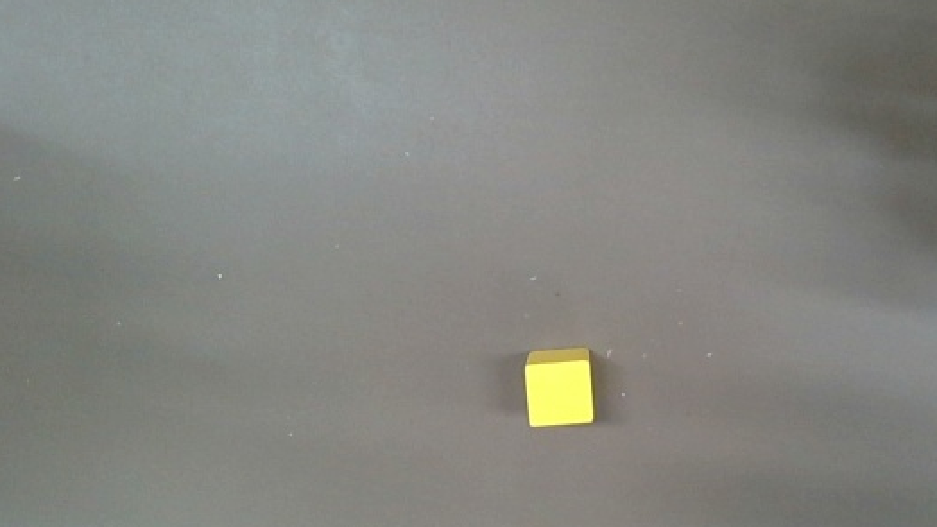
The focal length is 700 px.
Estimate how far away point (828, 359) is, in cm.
56.0
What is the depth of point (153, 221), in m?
0.579
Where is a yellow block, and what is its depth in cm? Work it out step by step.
Position in the image: (558, 373)
Endpoints: (527, 389), (590, 385)
Size in the image = sqrt((590 - 527)^2 + (389 - 385)^2) = 63 px
Real size ≈ 4.7 cm
Distance from the camera = focal length * real size / size in the image = 700 * 4.7 / 63 = 52.2 cm
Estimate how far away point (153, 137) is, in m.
0.567
